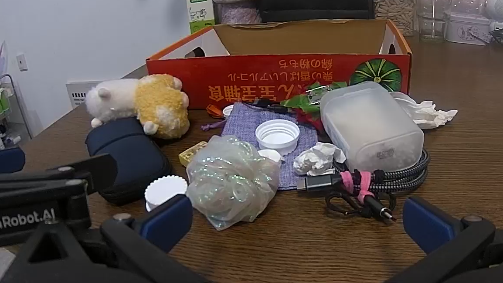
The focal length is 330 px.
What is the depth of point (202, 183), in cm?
20.1
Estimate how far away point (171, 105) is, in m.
0.317
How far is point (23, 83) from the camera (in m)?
1.242
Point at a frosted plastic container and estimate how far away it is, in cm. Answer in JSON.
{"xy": [368, 129], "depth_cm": 25.4}
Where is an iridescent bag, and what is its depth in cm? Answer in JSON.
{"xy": [229, 181], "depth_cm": 20.5}
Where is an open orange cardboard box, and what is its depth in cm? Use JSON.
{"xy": [255, 76], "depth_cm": 37.3}
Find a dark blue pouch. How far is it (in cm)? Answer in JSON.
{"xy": [124, 155], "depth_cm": 26.5}
